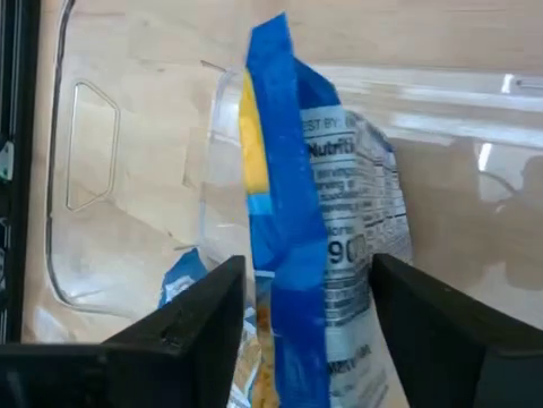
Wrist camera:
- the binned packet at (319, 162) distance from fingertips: 3.4 cm
